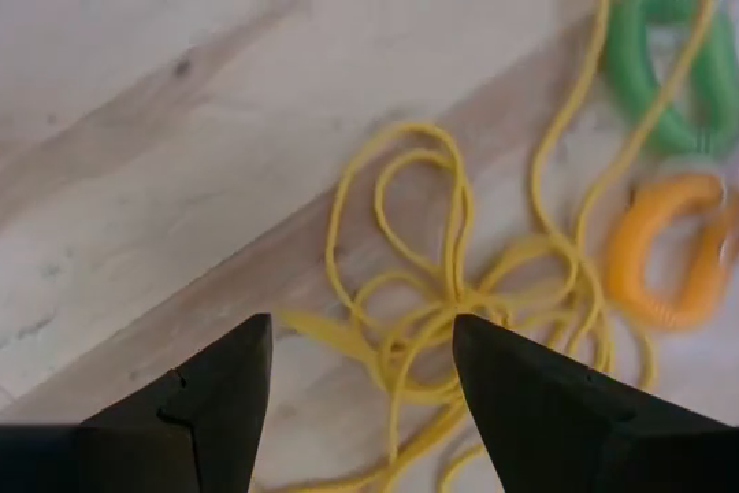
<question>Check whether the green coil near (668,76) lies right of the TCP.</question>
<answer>yes</answer>
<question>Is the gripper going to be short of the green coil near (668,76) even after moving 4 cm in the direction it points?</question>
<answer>yes</answer>
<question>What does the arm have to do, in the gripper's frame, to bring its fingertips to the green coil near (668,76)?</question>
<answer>10.0 cm right; 6.0 cm up; 5.5 cm forward</answer>
